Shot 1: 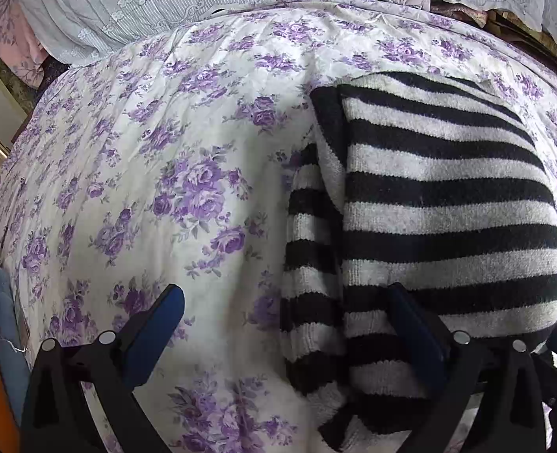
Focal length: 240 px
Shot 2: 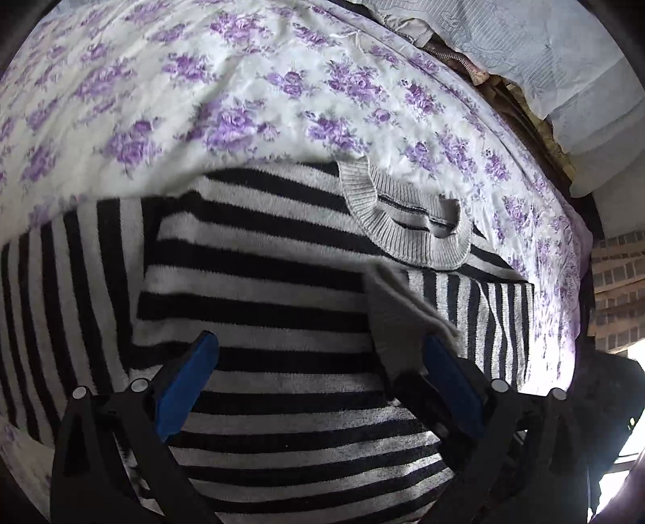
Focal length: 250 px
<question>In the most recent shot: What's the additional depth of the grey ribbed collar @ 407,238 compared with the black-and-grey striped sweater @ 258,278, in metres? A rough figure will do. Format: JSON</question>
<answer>{"value_m": 0.05}</answer>
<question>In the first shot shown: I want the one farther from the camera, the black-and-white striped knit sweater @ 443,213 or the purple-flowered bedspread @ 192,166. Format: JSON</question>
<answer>{"value": "purple-flowered bedspread"}</answer>
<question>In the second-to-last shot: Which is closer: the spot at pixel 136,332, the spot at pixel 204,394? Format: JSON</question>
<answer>{"value": "spot at pixel 136,332"}</answer>
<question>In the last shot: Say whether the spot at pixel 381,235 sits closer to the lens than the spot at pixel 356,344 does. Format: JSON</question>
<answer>{"value": false}</answer>
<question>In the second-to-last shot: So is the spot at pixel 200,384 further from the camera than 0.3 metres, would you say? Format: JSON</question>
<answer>{"value": false}</answer>
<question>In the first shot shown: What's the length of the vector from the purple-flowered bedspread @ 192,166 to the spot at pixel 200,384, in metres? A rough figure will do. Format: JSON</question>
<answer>{"value_m": 0.15}</answer>
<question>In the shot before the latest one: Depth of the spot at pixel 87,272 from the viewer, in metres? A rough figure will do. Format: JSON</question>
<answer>{"value_m": 0.15}</answer>
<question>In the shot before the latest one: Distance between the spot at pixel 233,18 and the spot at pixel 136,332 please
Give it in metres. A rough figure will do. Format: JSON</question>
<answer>{"value_m": 0.46}</answer>
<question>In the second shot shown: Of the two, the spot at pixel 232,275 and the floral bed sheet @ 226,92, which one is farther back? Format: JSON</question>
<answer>{"value": "floral bed sheet @ 226,92"}</answer>
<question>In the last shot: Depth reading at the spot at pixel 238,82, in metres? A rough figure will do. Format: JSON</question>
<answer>{"value_m": 0.17}</answer>
